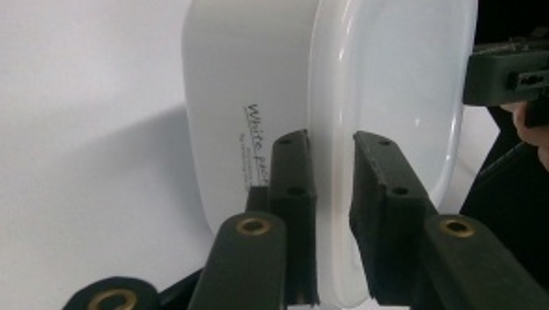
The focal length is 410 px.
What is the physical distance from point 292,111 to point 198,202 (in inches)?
2.85

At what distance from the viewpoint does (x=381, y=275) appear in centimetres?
8.5

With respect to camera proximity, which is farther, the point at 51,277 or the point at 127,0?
the point at 127,0

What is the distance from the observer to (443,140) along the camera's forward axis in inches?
7.53

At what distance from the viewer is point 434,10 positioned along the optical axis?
16.6 centimetres

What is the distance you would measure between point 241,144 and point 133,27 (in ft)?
0.285

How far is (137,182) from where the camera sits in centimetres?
16.3

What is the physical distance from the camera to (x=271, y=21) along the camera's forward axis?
12.7cm

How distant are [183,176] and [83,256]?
0.171 feet

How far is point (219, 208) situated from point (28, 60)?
0.288ft

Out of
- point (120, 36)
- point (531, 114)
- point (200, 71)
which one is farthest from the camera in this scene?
point (531, 114)

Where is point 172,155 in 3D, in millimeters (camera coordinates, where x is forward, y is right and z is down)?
(178, -43, 1)

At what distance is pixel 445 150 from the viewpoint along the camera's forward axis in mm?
193

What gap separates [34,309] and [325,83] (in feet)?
0.362

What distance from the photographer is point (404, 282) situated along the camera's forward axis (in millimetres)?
84

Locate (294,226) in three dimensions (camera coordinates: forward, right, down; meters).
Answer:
(0.083, 0.004, 0.015)

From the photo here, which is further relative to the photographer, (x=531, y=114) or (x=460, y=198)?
(x=460, y=198)

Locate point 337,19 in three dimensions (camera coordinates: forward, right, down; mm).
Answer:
(107, 17, -35)

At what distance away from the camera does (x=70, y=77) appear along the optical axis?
0.164 metres

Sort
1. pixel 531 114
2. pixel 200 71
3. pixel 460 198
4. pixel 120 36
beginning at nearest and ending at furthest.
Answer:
1. pixel 200 71
2. pixel 120 36
3. pixel 531 114
4. pixel 460 198

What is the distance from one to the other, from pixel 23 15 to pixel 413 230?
162mm

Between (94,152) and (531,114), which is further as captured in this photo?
(531,114)

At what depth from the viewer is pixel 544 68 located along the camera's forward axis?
0.586 feet
